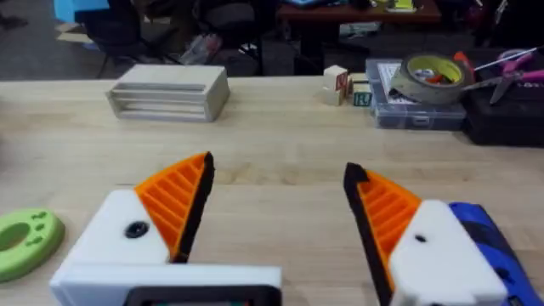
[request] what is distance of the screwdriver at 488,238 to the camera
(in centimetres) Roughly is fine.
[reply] 30
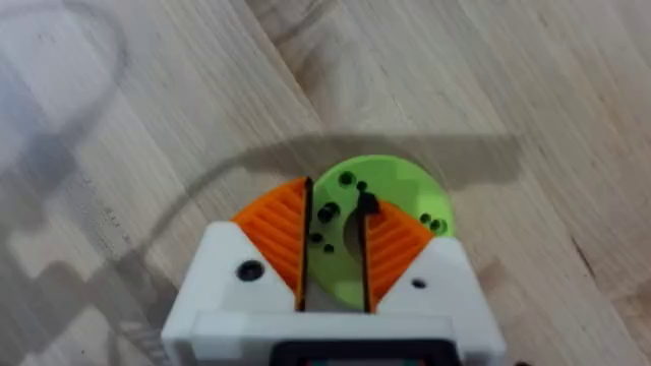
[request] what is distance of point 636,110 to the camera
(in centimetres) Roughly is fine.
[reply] 22
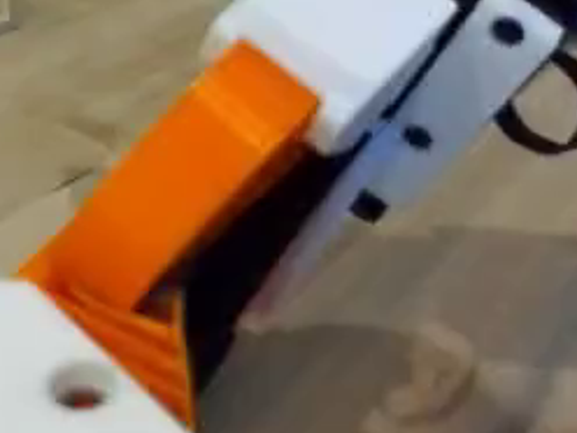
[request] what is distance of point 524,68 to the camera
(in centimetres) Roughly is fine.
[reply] 19
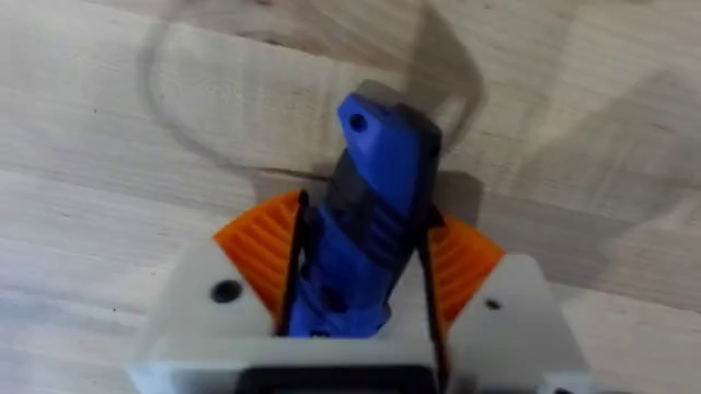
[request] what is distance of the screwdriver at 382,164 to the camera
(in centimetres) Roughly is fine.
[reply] 16
